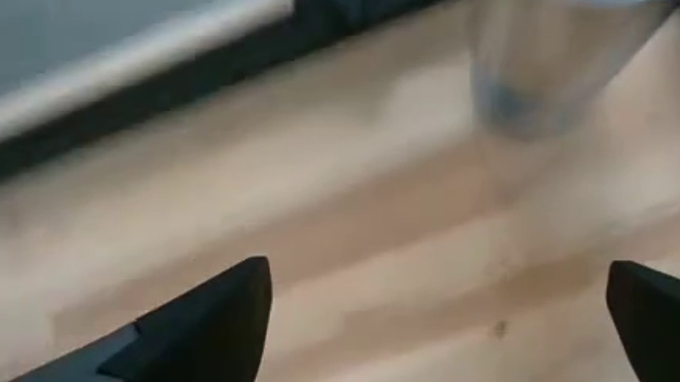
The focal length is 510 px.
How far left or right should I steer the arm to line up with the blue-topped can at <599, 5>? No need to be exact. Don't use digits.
Three centimetres to the right.
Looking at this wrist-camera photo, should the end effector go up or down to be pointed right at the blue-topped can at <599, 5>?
Up.
